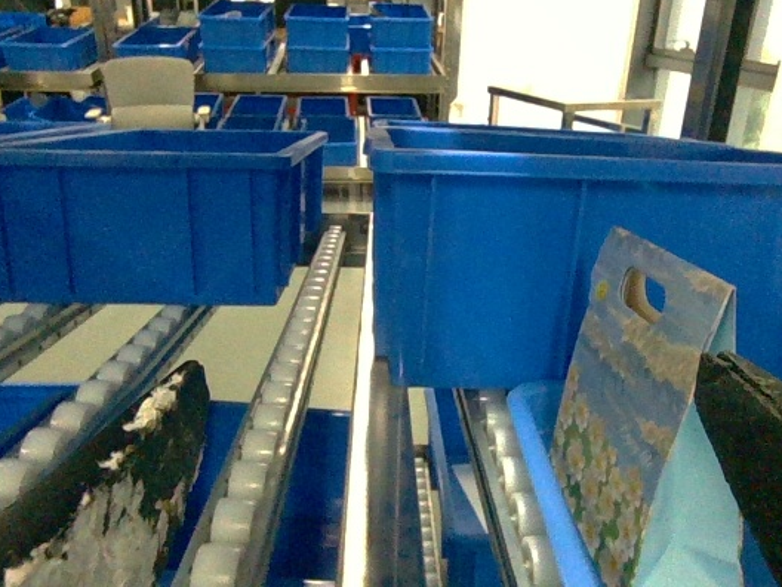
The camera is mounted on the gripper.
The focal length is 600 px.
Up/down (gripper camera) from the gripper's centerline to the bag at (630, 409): Down
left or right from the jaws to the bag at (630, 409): Right
